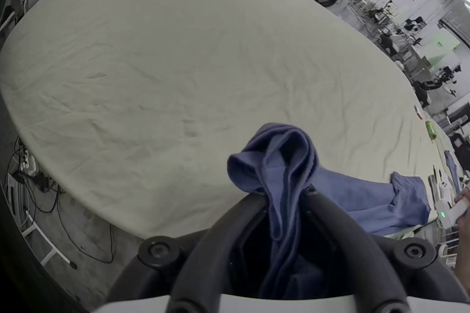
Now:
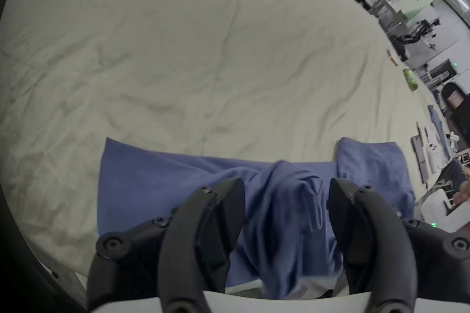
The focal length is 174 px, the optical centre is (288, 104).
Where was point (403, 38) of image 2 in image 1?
[426, 84]
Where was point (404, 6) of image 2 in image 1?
[428, 52]
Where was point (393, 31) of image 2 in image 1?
[417, 76]
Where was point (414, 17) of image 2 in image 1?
[437, 63]
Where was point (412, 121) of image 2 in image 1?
[430, 164]
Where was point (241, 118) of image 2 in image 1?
[357, 159]
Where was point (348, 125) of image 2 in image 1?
[395, 165]
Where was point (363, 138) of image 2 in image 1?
[401, 173]
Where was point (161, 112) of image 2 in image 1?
[330, 155]
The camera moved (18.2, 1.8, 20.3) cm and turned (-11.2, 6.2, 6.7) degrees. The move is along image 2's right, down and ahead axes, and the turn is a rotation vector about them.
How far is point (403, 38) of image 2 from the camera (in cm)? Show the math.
Same point in image 1: (426, 84)
Lens distortion: too large to triangulate
Depth by eye ≈ 349.5 cm
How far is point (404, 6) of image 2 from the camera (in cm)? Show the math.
Same point in image 1: (428, 52)
Lens distortion: too large to triangulate
Depth by eye ≈ 404.8 cm
